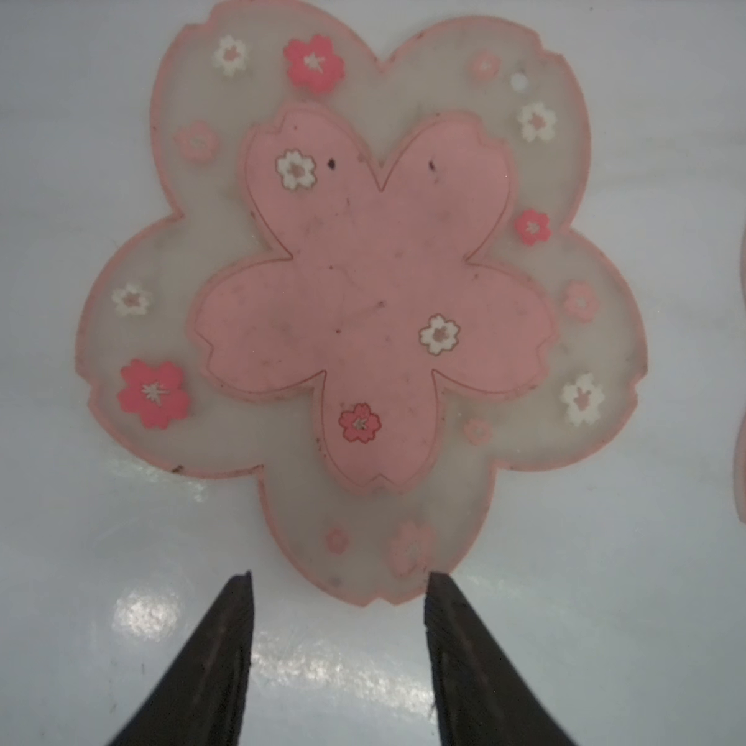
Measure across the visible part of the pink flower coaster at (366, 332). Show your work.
True size ≈ 14.2 cm
Edge pixels: (153, 225), (640, 378)
Size in the image = √((640 − 153)² + (378 − 225)²) = 510 px
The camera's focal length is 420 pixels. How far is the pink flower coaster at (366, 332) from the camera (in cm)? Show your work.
Depth = focal length × true size ÷ size in the image = 420 × 14.2 ÷ 510 = 11.7 cm
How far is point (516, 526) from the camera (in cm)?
12.1
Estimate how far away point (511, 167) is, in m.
0.118
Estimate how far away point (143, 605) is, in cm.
11.1
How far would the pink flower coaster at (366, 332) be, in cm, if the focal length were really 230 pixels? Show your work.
Depth = focal length × true size ÷ size in the image = 230 × 14.2 ÷ 510 = 6.4 cm
